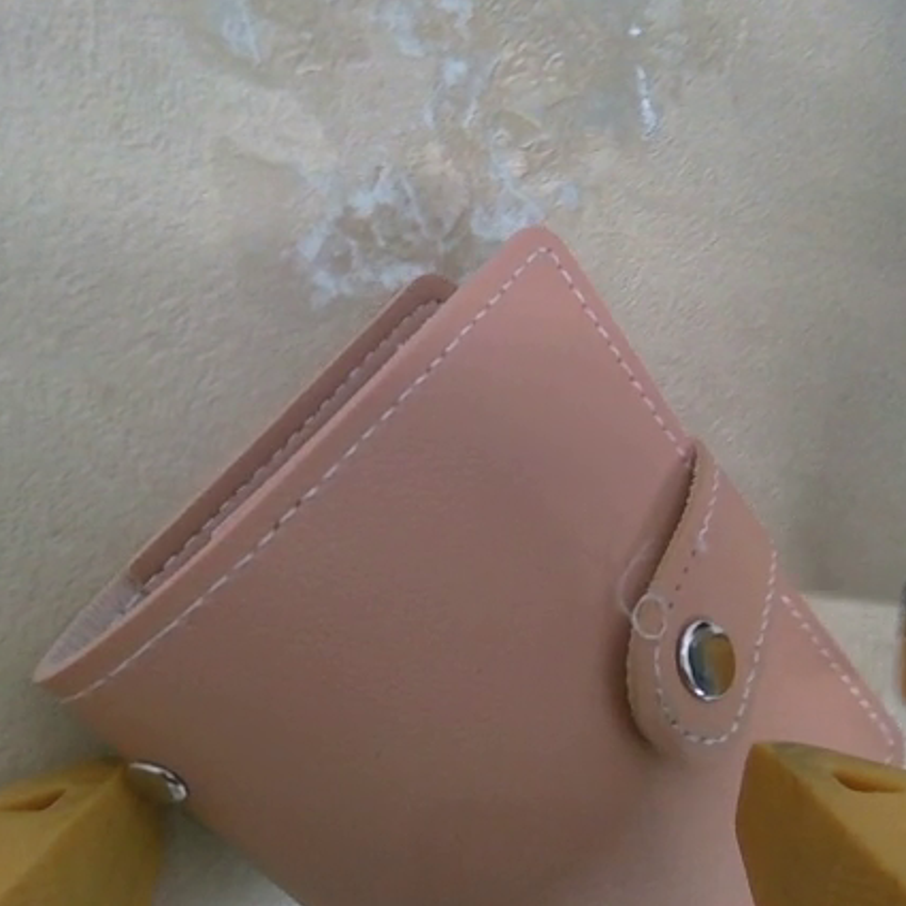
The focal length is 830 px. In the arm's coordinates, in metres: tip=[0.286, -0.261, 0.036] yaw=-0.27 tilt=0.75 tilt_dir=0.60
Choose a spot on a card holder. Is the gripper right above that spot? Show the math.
Card holder: at (465, 617)
Going straight down, the gripper lands at: (439, 786)
Error right in the image ≈ -0.001 m
Error up in the image ≈ 0.019 m
Image right, in the arm's axes = (cos(yaw), sin(yaw)) = (cos(-0.27), sin(-0.27)) = (0.964, -0.267)
Image up, in the arm's axes = (-sin(yaw), cos(yaw)) = (0.267, 0.964)
Move = error right × image right + error up × image up = -0.001 × (0.964, -0.267) + 0.019 × (0.267, 0.964) = (0.004, 0.019) m
New position = tip + move = (0.286, -0.261) + (0.004, 0.019) = (0.290, -0.242) m
Length of the move = √(0.004² + 0.019²) = 0.019 m
Lined up (within 0.02 m)? 0.019 < 0.02, so yes
